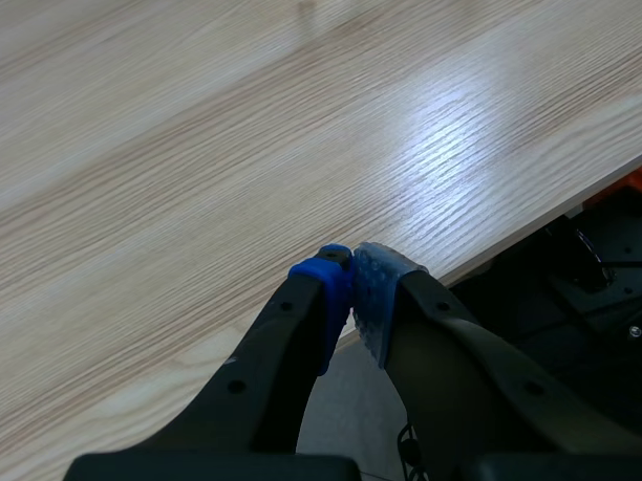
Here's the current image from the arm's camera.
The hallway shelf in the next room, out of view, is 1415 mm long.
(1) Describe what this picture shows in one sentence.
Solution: A black gripper with its blue-tipped fingers closed together is held over the edge of a pale wood-grain surface, with dark equipment visible below at the right.
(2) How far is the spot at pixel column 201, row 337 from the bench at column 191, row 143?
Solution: 13.7 centimeters
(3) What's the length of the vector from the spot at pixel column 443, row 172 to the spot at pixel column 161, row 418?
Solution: 19.0 centimeters
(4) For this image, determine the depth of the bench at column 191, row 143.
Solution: 27.8 centimeters
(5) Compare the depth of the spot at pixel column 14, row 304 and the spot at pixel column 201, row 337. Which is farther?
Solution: the spot at pixel column 14, row 304
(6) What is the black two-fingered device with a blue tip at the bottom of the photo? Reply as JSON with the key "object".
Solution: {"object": "gripper"}
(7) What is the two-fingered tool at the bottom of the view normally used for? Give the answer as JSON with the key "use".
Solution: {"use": "grasping and holding objects"}
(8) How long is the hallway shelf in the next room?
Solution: The hallway shelf is 1415 mm long.
